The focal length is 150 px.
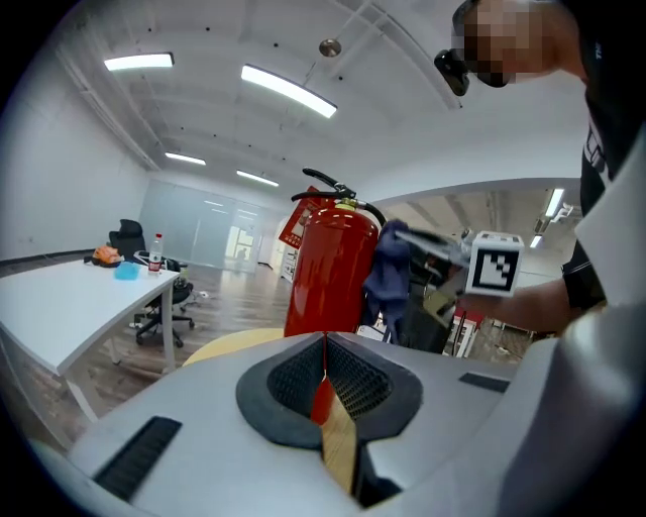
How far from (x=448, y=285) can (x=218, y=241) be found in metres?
5.44

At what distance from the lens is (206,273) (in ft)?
11.69

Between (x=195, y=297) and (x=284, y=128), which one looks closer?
(x=195, y=297)

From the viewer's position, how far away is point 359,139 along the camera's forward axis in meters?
2.74

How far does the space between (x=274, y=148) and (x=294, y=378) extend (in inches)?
192.01

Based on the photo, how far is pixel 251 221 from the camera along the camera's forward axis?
16.105 feet

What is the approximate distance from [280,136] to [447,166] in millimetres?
3640

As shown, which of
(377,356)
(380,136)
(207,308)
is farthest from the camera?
(380,136)

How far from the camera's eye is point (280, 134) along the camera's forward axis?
303.4cm

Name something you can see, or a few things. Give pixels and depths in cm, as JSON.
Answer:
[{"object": "extinguisher", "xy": [329, 264], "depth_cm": 21.2}, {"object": "cloth", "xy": [389, 272], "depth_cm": 21.3}]

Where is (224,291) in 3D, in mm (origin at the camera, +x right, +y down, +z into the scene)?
(-2035, 663, 2762)

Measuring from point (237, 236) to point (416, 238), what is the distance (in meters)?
5.42

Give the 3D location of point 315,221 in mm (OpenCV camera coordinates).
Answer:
(-14, -57, 229)

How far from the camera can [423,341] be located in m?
0.46

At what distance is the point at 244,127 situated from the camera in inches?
110.72

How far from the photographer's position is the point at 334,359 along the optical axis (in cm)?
9.4

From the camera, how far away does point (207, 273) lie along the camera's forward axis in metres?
3.58

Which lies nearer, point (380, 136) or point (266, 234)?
point (380, 136)
